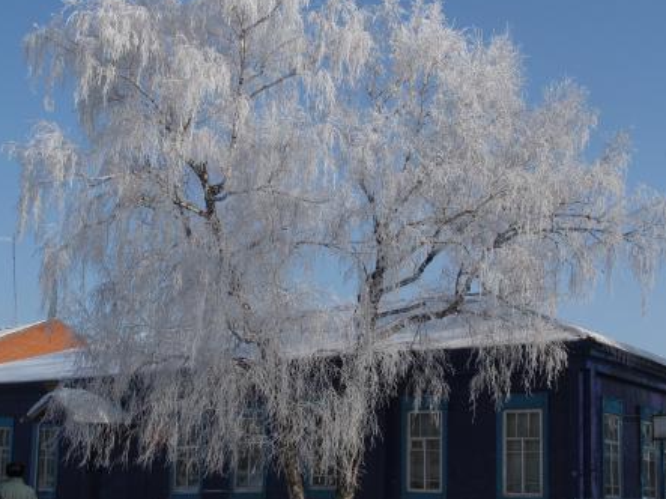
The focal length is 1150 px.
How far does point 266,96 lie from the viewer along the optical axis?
70.2ft

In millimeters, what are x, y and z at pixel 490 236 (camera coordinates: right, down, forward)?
(2766, -223, 20251)

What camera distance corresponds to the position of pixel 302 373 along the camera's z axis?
66.9 ft

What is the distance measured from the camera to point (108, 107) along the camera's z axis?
21044 mm

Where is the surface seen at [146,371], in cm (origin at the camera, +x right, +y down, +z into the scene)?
(-338, 222, 2083)

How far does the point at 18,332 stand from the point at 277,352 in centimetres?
2342

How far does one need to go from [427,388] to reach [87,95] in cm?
893

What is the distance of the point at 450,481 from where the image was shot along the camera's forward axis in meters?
23.8

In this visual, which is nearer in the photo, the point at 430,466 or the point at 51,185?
the point at 51,185

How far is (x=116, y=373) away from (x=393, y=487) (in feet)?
23.1

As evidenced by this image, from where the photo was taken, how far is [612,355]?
913 inches

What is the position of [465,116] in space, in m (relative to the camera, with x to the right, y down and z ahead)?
(2.36, -2.37, 20.63)

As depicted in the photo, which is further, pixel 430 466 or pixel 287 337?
pixel 430 466

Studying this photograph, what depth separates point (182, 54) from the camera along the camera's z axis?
20356 mm

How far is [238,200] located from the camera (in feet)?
66.3

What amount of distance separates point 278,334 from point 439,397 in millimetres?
4617

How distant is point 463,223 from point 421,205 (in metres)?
0.81

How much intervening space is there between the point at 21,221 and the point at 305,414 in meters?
6.14

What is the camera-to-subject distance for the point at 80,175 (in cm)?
2056

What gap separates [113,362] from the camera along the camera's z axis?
20786 mm

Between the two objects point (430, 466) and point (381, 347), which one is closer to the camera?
point (381, 347)
